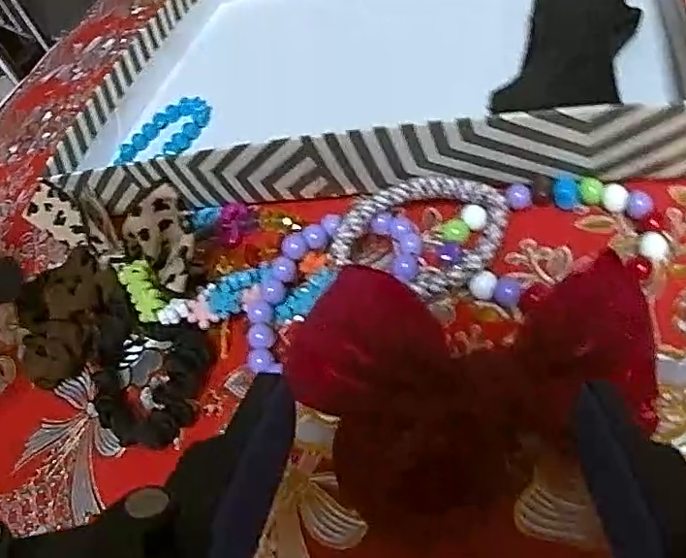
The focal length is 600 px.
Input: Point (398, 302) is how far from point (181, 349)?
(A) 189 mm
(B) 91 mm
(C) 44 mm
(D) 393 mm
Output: B
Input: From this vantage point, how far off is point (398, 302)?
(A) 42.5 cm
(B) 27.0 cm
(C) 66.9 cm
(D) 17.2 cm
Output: D
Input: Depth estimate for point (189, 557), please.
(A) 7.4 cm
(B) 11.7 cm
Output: A
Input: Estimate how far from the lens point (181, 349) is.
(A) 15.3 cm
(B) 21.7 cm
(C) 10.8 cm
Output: B
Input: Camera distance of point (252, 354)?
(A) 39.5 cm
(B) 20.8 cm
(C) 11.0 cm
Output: B
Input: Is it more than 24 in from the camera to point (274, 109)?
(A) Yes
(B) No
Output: B
